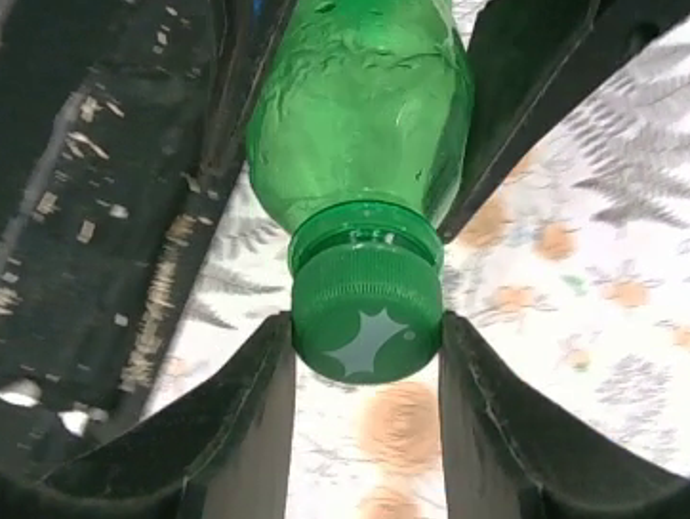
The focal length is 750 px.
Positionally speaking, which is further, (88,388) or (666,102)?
(666,102)

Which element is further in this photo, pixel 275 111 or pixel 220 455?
pixel 275 111

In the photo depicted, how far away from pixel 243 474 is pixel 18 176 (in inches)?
12.74

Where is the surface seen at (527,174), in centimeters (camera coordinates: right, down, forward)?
(9.2, -4.3, 37.3)

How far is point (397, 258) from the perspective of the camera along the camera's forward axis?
5.54 inches

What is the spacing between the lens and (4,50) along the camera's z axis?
37.8cm

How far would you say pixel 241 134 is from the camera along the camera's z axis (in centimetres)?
18.5

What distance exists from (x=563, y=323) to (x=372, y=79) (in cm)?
22.0

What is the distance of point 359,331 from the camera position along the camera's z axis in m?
0.138

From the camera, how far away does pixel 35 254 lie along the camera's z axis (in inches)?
13.80

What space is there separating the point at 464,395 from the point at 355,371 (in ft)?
0.125

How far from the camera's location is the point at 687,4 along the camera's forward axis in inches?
6.37

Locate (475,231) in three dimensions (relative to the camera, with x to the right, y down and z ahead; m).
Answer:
(0.064, -0.014, 0.362)

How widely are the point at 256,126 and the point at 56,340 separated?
20.7 cm

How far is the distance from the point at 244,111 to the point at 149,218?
19.8 centimetres

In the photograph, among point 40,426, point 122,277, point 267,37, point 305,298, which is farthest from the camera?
point 122,277

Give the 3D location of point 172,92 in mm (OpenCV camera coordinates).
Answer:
(-87, -85, 381)

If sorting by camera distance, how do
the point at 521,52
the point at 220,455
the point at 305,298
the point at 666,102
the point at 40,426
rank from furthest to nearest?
the point at 666,102 → the point at 40,426 → the point at 521,52 → the point at 305,298 → the point at 220,455

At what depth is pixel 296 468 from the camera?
7.8 centimetres

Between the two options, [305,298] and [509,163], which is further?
[509,163]

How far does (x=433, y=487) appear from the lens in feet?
0.225

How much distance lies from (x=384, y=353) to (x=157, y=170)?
25.6 cm

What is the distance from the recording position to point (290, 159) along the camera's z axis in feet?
0.548
